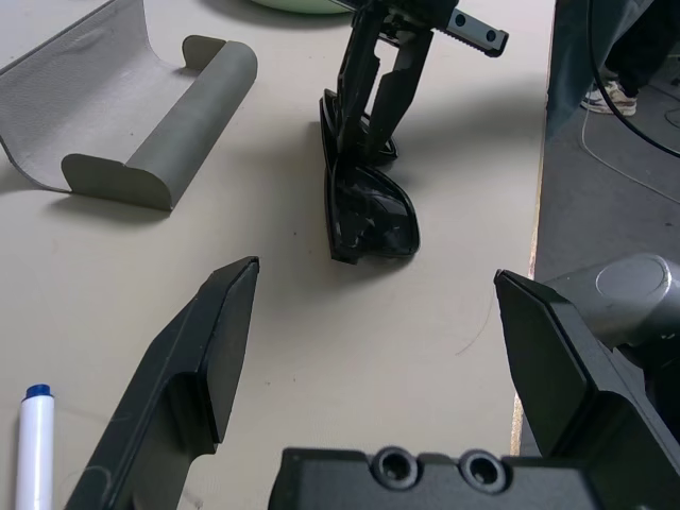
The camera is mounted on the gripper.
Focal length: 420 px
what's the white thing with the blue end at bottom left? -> a marker pen
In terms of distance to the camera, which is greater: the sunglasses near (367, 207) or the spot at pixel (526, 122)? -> The more distant is the spot at pixel (526, 122).
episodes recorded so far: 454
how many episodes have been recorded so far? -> 454 episodes
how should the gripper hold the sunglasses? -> gently by the frame, avoiding the lenses
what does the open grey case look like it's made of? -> leather or faux leather
